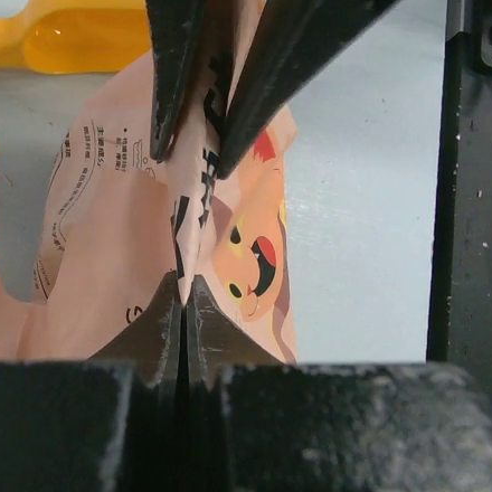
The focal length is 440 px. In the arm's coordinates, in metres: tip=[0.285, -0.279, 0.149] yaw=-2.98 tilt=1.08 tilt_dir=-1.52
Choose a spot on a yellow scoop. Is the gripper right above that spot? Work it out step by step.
Yellow scoop: pixel (79, 25)
Spot straight below the gripper: (184, 279)
Offset right in the picture ≈ -0.044 m
Offset up in the picture ≈ 0.157 m
Picture right, in the arm's axes = (cos(yaw), sin(yaw)) = (cos(-2.98), sin(-2.98)) = (-0.987, -0.161)
Picture up, in the arm's axes = (-sin(yaw), cos(yaw)) = (0.161, -0.987)
Move = offset right × picture right + offset up × picture up = -0.044 × (-0.987, -0.161) + 0.157 × (0.161, -0.987) = (0.069, -0.148) m
Goal = tip + move = (0.285, -0.279) + (0.069, -0.148) = (0.354, -0.427) m
Length of the move = √(0.069² + (-0.148)²) = 0.163 m
Lined up (within 0.02 m)? 0.163 ≥ 0.02, so no
